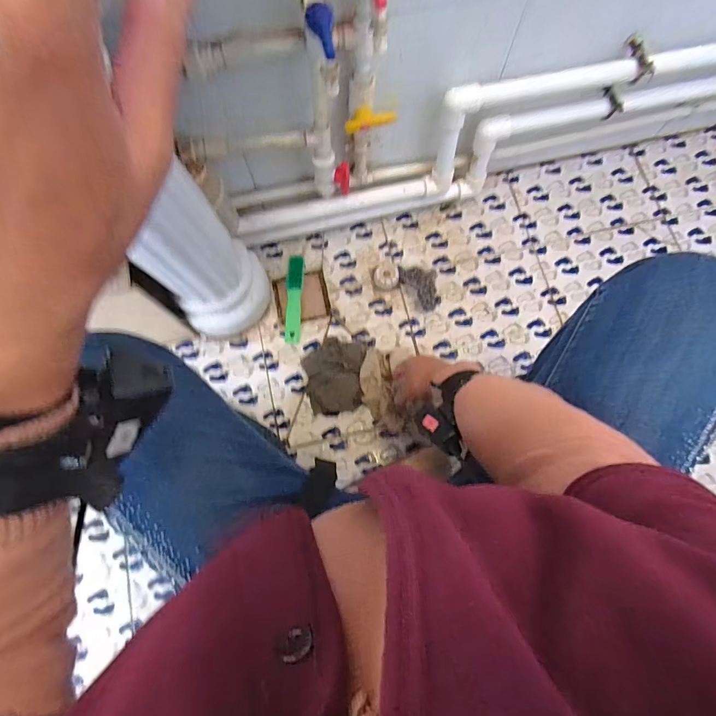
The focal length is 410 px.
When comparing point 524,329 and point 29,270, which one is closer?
point 29,270

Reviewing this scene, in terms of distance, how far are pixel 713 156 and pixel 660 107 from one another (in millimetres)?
203

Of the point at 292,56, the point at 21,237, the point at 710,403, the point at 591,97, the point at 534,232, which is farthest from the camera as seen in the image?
the point at 534,232

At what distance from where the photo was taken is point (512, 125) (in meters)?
0.726

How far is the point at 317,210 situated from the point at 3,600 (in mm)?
755

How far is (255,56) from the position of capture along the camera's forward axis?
53.8cm

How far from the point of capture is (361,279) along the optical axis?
86.8cm

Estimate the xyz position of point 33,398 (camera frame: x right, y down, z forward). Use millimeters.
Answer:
(-115, 14, 145)

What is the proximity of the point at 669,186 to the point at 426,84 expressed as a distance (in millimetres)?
640

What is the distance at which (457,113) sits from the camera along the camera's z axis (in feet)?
2.190

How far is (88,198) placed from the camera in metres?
0.124

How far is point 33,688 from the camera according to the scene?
19.5 centimetres

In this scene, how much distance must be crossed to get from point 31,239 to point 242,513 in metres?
0.340

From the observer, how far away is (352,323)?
0.840 meters

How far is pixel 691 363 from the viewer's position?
1.108 ft

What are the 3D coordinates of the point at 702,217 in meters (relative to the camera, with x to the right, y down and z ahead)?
(0.752, -0.306, 0.890)

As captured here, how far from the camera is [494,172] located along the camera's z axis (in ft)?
2.975

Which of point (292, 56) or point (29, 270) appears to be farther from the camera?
point (292, 56)

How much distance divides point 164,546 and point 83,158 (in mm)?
352

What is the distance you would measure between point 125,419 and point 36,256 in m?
0.100

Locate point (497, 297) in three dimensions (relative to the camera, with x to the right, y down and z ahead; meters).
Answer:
(0.289, -0.127, 0.848)

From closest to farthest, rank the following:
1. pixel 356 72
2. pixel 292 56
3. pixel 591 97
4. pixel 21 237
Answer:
pixel 21 237
pixel 292 56
pixel 356 72
pixel 591 97

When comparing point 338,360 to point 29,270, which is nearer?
point 29,270
